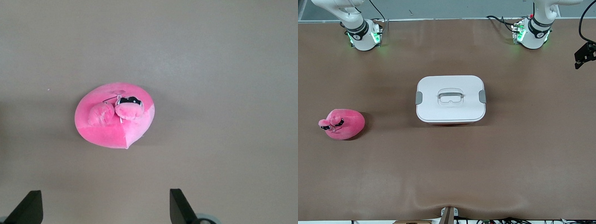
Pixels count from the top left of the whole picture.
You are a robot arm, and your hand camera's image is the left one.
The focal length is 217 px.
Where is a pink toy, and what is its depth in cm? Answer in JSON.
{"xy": [115, 122], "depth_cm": 44.6}
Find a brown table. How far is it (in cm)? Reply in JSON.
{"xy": [219, 46], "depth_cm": 53.6}
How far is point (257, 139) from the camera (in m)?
0.575
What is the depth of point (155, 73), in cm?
55.1
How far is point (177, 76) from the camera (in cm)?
55.1
